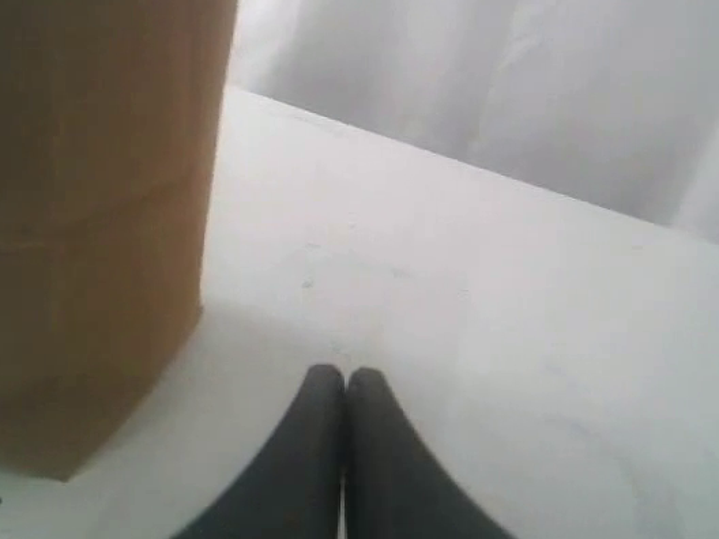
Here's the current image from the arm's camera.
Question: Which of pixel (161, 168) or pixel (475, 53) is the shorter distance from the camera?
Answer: pixel (161, 168)

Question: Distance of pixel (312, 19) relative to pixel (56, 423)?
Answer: 57 centimetres

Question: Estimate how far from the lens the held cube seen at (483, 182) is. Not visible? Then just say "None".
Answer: None

